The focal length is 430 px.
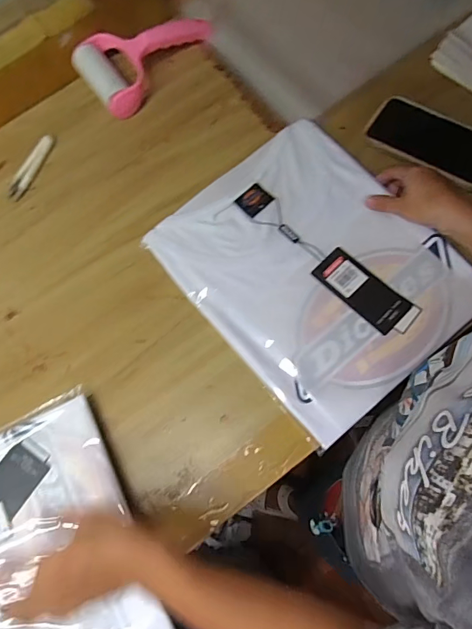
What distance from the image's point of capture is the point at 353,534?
1.464ft

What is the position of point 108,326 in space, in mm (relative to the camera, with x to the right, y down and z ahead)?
(-153, 15, 515)

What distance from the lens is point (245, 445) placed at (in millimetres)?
450

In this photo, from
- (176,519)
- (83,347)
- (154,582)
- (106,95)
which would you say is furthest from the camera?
(106,95)

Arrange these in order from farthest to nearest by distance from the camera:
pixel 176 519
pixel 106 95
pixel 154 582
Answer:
pixel 106 95 → pixel 176 519 → pixel 154 582

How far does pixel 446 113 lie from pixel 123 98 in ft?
1.37

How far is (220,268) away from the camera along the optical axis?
500 millimetres

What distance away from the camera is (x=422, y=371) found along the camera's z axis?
0.37 m

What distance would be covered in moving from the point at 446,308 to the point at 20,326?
498 mm

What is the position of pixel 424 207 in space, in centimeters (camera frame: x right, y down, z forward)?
(19.1, -10.8, 43.1)

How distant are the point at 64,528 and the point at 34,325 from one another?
0.24 meters

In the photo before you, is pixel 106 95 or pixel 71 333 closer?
pixel 71 333

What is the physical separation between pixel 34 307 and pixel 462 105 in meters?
0.60

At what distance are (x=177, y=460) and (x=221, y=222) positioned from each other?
11.00 inches

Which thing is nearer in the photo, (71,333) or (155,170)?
(71,333)

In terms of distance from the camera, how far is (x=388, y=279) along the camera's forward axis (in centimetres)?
47.8

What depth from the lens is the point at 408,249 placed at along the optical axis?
49.0 centimetres

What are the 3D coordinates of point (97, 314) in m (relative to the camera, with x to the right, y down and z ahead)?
(-0.168, 0.000, 0.522)

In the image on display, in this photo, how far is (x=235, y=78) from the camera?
1.990ft

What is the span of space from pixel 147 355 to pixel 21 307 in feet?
0.58

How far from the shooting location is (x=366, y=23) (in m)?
0.62

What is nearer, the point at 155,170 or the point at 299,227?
the point at 299,227

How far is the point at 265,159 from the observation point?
53.2 cm
